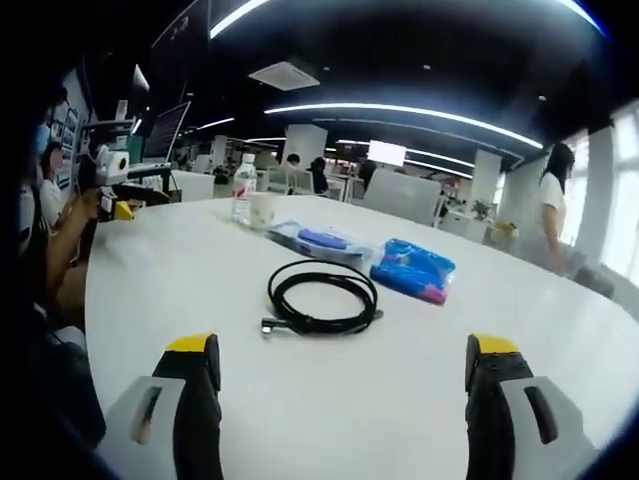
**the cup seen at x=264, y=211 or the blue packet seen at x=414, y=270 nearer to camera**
the blue packet

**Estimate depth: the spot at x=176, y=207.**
54 cm

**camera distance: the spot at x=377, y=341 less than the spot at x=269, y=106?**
yes

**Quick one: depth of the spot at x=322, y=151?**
502 cm

